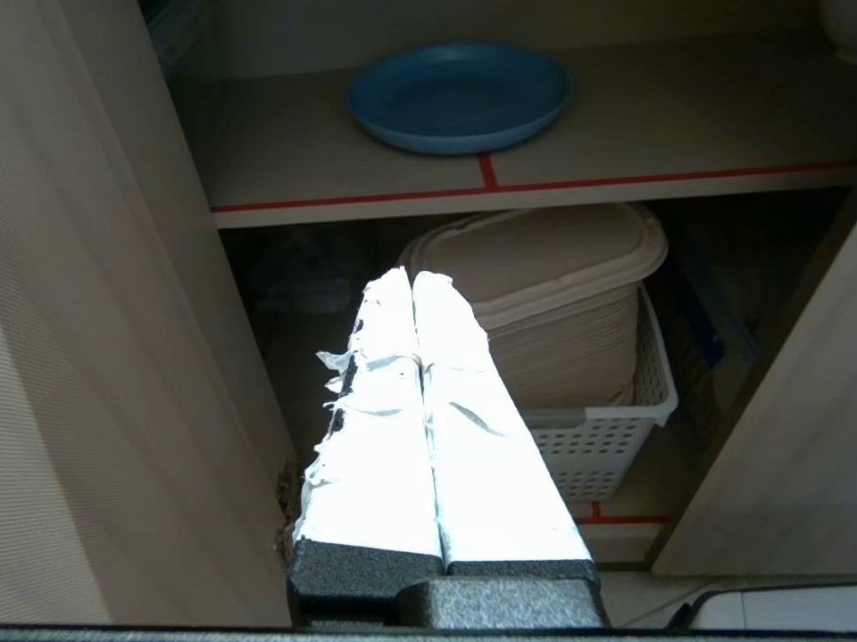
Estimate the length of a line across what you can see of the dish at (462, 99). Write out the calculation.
Real size ≈ 19.5 cm
Endpoints: (346, 99), (570, 99)
Size in pixels = 570 − 346 = 224 px
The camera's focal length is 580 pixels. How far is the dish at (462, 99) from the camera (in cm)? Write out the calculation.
Distance = focal length × real size / size in pixels = 580 × 19.5 / 224 = 50.5 cm
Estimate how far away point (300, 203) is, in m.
0.453
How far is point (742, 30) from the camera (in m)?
0.565
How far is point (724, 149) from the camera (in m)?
0.439
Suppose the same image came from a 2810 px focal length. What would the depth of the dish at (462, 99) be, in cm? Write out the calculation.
Distance = focal length × real size / size in pixels = 2810 × 19.5 / 224 = 244.6 cm
